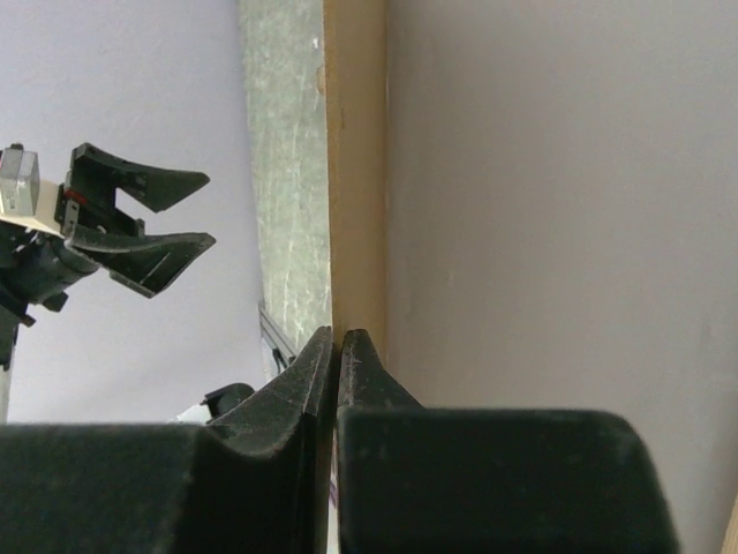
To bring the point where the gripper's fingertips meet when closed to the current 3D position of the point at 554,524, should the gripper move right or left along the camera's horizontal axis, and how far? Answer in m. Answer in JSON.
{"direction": "right", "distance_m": 0.018}

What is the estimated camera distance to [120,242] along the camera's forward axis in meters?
0.437

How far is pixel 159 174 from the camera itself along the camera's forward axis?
20.15 inches

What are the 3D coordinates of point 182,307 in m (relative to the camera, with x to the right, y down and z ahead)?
(-0.338, 0.055, 0.901)

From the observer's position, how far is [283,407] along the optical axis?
8.4 centimetres

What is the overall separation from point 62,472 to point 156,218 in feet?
2.866

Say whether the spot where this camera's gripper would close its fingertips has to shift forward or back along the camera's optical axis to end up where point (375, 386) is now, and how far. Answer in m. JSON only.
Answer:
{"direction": "back", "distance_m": 0.053}

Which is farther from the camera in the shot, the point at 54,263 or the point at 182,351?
the point at 182,351

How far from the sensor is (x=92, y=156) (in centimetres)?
48.0

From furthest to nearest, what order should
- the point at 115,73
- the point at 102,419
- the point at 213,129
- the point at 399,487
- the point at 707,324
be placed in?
the point at 102,419, the point at 213,129, the point at 115,73, the point at 707,324, the point at 399,487

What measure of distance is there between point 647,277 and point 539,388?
105mm

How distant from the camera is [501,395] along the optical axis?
1.109ft

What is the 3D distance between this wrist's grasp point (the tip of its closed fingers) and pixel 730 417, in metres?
0.176

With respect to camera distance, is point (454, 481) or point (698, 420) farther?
point (698, 420)

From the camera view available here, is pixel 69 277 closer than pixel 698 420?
No

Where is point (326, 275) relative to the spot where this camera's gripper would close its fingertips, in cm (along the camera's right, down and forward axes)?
(-4.5, -2.0, 46.9)

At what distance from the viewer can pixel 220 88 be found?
81.5 centimetres

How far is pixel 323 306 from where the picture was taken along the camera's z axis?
64.9 centimetres

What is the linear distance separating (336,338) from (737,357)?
176mm

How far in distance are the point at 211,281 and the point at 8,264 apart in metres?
0.449

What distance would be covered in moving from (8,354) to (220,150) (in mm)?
472

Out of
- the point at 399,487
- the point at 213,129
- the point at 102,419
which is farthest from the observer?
the point at 102,419

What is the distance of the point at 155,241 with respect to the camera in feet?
1.488

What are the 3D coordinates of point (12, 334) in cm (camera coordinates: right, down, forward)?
(-35.1, 5.6, 48.3)

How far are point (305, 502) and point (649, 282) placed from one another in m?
0.223

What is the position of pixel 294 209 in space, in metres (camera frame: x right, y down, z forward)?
(-0.103, -0.093, 0.688)

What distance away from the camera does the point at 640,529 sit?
2.9cm
